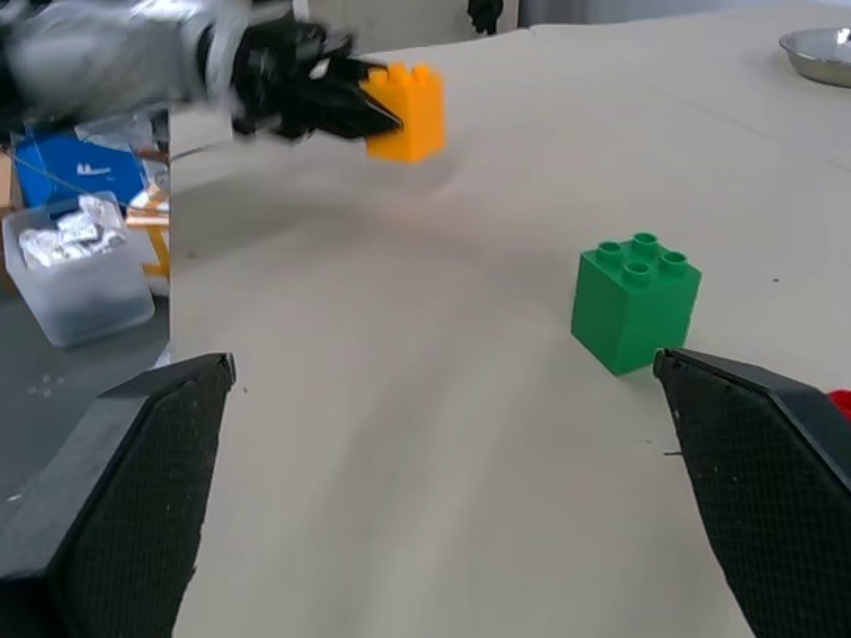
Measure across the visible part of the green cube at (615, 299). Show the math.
True size: about 4.3 cm
Edges: (575, 290), (690, 318)
Size in the image = sqrt((690 - 575)^2 + (318 - 290)^2) = 118 px
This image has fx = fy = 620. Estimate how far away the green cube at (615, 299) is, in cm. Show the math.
Depth = focal length * true size / size in the image = 620 * 4.3 / 118 = 22.6 cm
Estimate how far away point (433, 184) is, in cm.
37.7
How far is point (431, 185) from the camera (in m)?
0.375
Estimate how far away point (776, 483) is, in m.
0.071
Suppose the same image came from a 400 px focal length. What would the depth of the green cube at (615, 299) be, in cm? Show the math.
Depth = focal length * true size / size in the image = 400 * 4.3 / 118 = 14.6 cm
